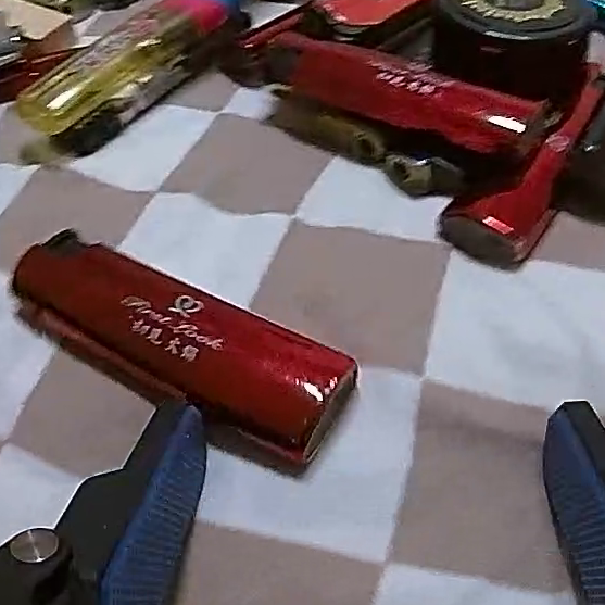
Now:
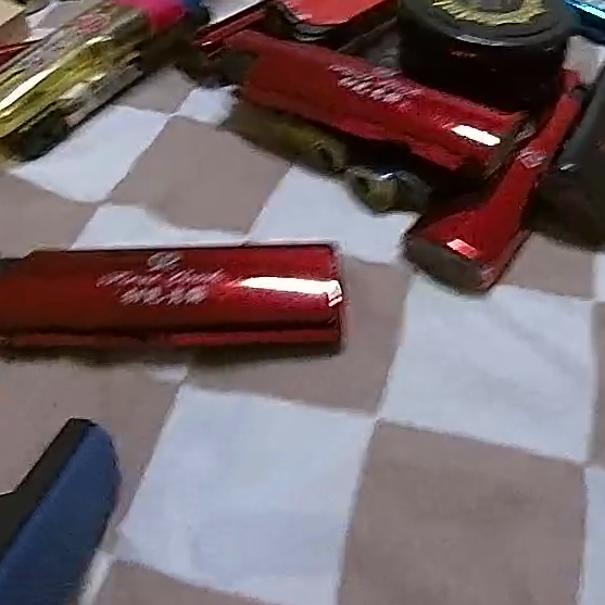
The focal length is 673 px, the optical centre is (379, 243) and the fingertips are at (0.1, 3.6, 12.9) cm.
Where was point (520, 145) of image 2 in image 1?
[548, 130]
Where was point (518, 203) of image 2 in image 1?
[547, 184]
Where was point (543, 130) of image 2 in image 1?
[569, 117]
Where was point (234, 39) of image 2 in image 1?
[275, 41]
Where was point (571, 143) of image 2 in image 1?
[595, 128]
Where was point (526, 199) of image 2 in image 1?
[554, 180]
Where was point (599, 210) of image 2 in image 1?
out of view
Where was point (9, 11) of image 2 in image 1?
[55, 20]
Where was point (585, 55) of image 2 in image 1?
out of view
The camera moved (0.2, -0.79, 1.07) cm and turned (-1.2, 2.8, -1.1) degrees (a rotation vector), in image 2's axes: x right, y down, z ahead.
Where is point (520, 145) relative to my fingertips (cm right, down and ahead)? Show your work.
In image 1: (548, 130)
Lens distortion: small
Corrected for the turn = (548, 130) rotated by (1.2, -2.8, 1.1) degrees = (516, 120)
Parallax in y = 120 − 145 = -25 px
Pixels from centre = 120 − 243 = -123 px
Depth = (focal length × move down − pixels from centre × move ahead) / parallax = (673 × (-0.79) − (-123) × 1.07) / (-25) = (-531.67 − (-131.61)) / (-25) = -400.06 / (-25) = 16.0 cm
Right of the camera = (x − centre x) × depth / focal length = (520 − 379) × 16.0 / 673 = 3.4 cm
Down from the camera = (y − centre y) × depth / focal length = (145 − 243) × 16.0 / 673 = -2.3 cm
From the fingertips = (right, down, depth) − fingertips = (3.4, -2.3, 16.0) − (0.1, 3.6, 12.9) = (3.3, -5.9, 3.1) cm
Between the fingers? no
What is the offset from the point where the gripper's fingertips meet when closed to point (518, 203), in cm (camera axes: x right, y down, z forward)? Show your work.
In image 1: (547, 184)
Lens distortion: small
Corrected for the turn = (547, 184) rotated by (1.2, -2.8, 1.1) degrees = (514, 173)
Parallax in y = 173 − 203 = -30 px
Pixels from centre = 173 − 243 = -70 px
Depth = (focal length × move down − pixels from centre × move ahead) / parallax = (673 × (-0.79) − (-70) × 1.07) / (-30) = (-531.67 − (-74.9)) / (-30) = -456.77 / (-30) = 15.2 cm
Right of the camera = (x − centre x) × depth / focal length = (518 − 379) × 15.2 / 673 = 3.1 cm
Down from the camera = (y − centre y) × depth / focal length = (203 − 243) × 15.2 / 673 = -0.9 cm
From the fingertips = (right, down, depth) − fingertips = (3.1, -0.9, 15.2) − (0.1, 3.6, 12.9) = (3.0, -4.5, 2.3) cm
Between the fingers? no
